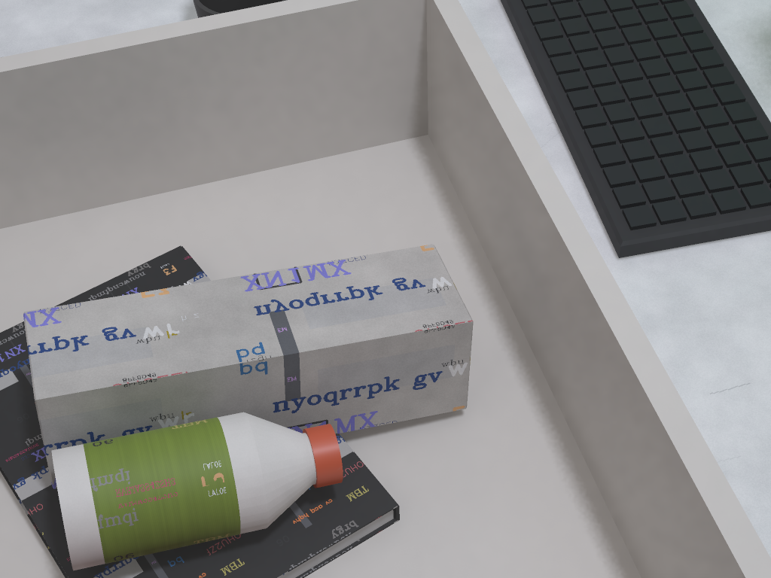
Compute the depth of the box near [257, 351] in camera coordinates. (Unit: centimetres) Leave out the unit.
69.2
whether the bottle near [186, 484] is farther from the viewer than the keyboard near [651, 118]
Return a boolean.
False
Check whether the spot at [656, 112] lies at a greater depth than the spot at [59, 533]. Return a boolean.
True
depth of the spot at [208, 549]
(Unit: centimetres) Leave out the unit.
69.0
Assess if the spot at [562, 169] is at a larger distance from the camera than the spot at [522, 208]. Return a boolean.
True
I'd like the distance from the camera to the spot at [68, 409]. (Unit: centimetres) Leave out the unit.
67.3
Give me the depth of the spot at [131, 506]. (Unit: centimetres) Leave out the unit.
64.4
